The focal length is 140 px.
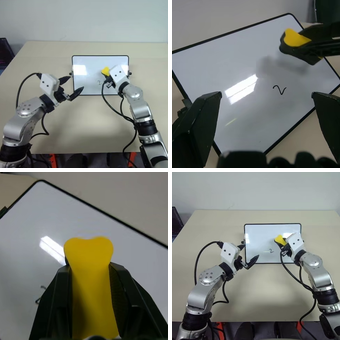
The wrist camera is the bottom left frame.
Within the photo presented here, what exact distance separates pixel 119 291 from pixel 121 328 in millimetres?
19

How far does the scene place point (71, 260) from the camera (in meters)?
0.097

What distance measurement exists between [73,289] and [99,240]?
0.140 ft

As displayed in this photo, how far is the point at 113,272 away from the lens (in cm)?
8.7

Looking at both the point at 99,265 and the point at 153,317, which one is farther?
the point at 99,265

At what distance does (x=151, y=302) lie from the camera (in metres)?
0.066

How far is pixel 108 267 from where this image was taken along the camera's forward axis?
0.097 metres

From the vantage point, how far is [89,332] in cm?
8.6

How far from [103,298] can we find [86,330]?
0.074 ft

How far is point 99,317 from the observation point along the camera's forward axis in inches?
3.49

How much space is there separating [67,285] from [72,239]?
47mm

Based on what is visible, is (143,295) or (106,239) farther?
(106,239)

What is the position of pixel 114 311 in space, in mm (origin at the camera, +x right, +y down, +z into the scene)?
(18, 34, 84)

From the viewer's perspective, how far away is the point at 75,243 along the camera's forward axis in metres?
0.105

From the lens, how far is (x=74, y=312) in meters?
0.087

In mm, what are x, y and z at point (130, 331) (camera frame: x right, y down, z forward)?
(23, 38, 69)

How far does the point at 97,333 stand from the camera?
0.087m

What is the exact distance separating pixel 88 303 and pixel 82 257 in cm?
3.2

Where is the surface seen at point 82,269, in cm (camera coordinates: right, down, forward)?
(-0.1, 0.9, 9.4)

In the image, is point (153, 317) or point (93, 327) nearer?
point (153, 317)
